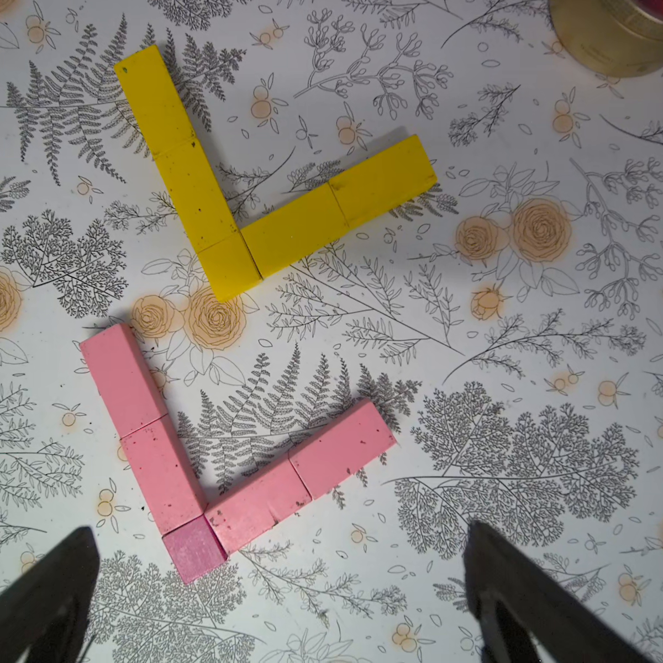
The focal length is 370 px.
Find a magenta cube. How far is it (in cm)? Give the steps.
Location: (195, 548)
Edge pixels: (181, 526), (207, 572)
Apparent span = √((207 - 181)² + (572 - 526)²) = 53 px
True span ≈ 3.1 cm
Distance = focal length · true span / apparent span = 370 · 3.1 / 53 = 21.6 cm
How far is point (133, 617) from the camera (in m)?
0.243
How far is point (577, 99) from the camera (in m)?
0.243
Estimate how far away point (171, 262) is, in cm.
24.5
